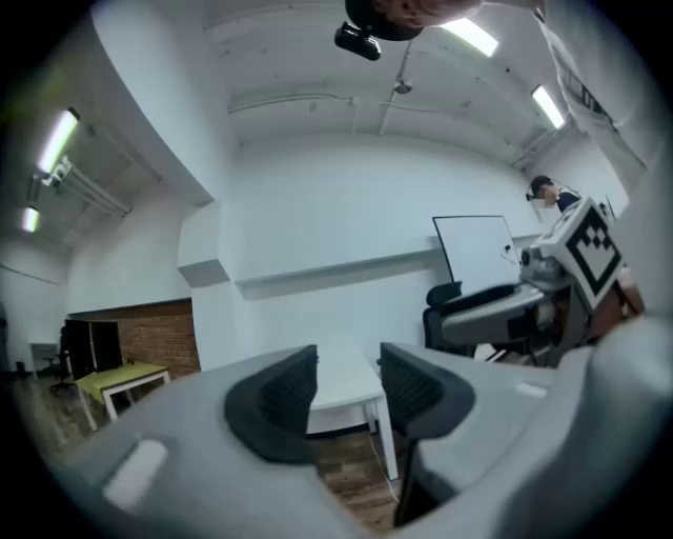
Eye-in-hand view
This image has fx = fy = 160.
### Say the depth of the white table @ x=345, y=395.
0.601 m

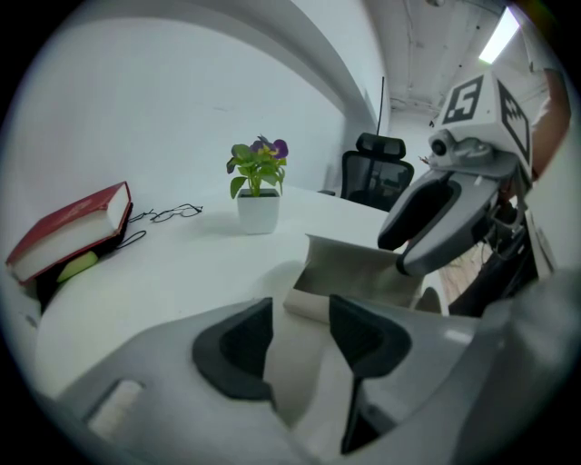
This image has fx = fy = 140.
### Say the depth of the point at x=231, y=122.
0.346 m

